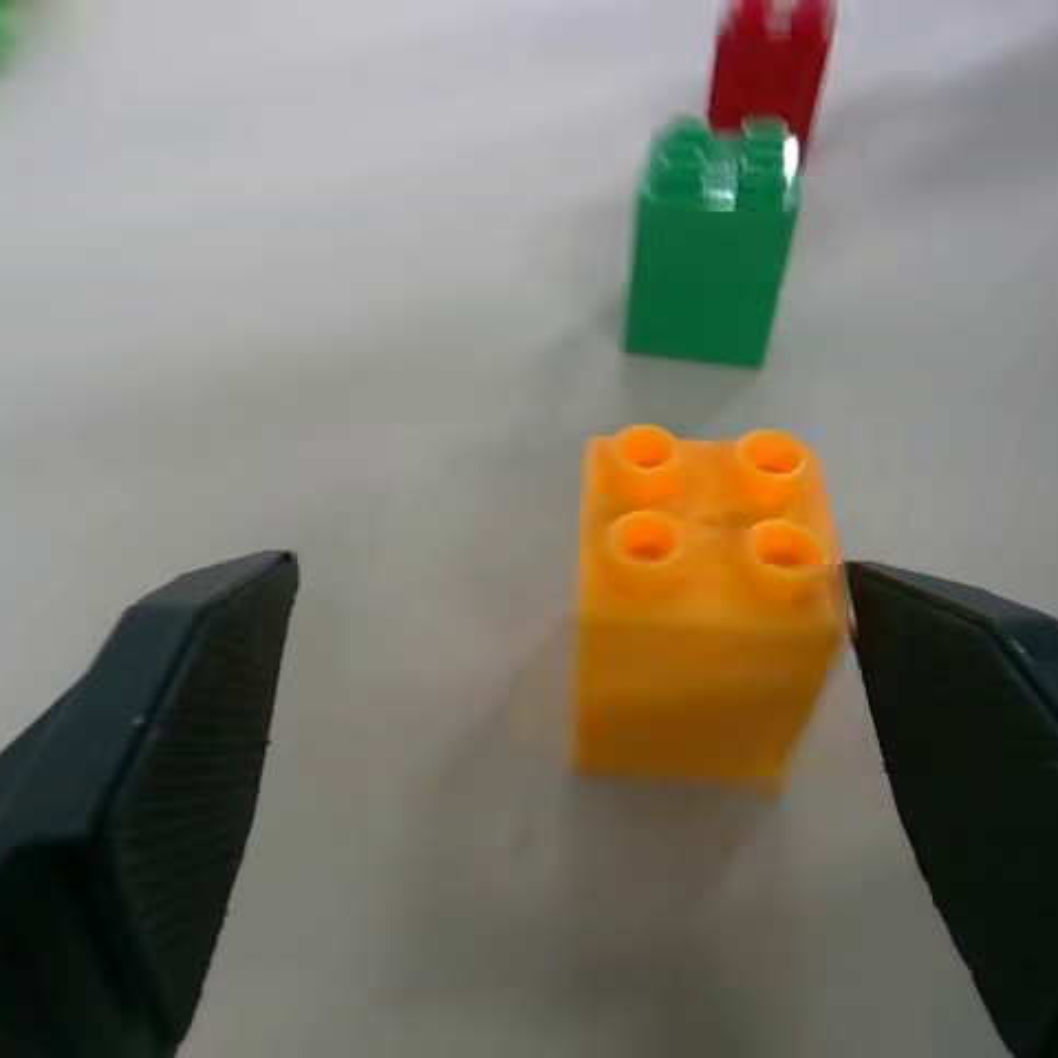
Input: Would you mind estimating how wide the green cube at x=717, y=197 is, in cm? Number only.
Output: 3.0
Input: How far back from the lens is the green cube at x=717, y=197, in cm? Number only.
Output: 16.9
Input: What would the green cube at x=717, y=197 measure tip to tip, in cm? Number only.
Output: 4.5
